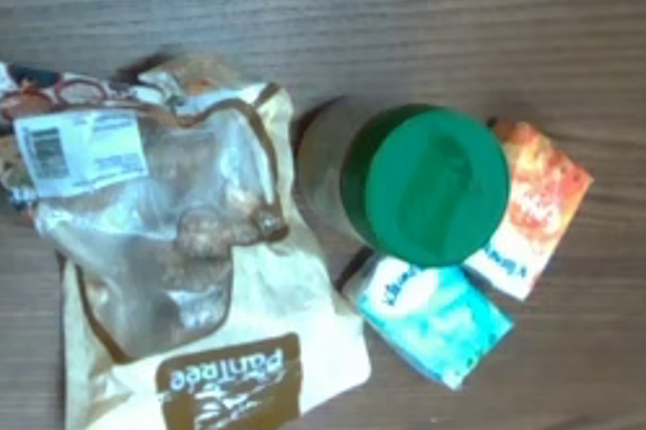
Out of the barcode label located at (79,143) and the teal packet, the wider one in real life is the teal packet.
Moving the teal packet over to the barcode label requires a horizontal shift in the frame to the left.
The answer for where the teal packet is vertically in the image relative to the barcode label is down.
